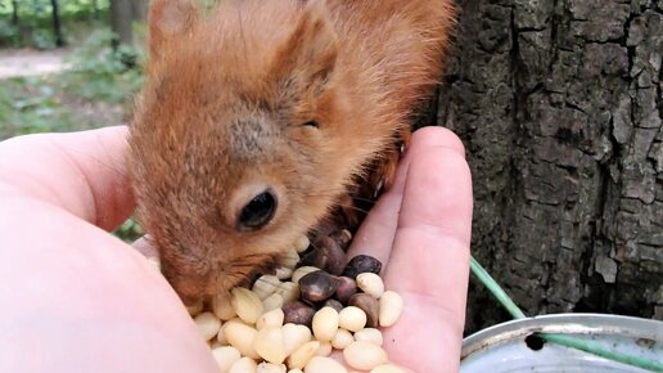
Give me the direct distance from the dark brown nut near 325,256 to the spot at pixel 518,255. Answer in centimeters. Return JSON. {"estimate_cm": 6.8}
Give me the direct distance from the spot at pixel 10,233 to the spot at pixel 243,84. Answer in centimeters. Return JSON. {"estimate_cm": 7.3}
Find the distance between the dark brown nut near 325,256 and the camera. Answer in centimeters. Return JSON. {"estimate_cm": 34.5}
For this image, determine the depth of the spot at pixel 243,84. Answer in centimeters. Return JSON. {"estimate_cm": 31.4}
How far away does the spot at pixel 10,233 sit from the point where this was shot, in centimeters? Return JSON. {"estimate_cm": 27.4}
What's the distance from my viewpoint to the spot at pixel 518,255, in centimeters? Return JSON. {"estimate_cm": 37.8}
How far from the camera would you say the spot at pixel 320,170 is, in centimeters? Return JSON. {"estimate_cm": 32.8}
